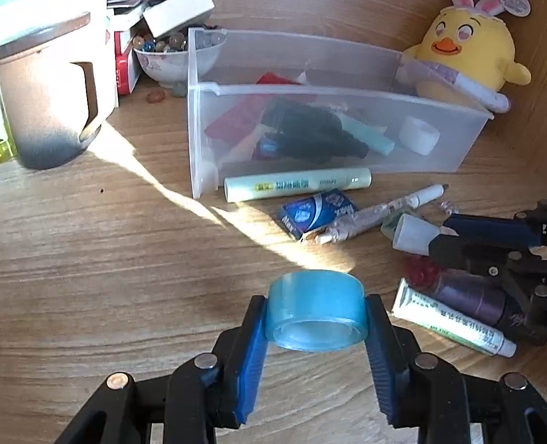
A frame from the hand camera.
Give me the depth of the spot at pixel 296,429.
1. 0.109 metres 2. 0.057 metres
1
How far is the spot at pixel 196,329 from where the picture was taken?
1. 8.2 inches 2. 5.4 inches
2
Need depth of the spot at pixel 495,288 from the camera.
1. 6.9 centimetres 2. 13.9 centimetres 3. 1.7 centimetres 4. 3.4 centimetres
2
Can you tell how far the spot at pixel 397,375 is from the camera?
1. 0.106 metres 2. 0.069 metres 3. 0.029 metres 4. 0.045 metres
2
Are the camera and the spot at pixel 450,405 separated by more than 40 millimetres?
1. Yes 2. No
1
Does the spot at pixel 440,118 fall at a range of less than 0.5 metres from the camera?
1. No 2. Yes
2
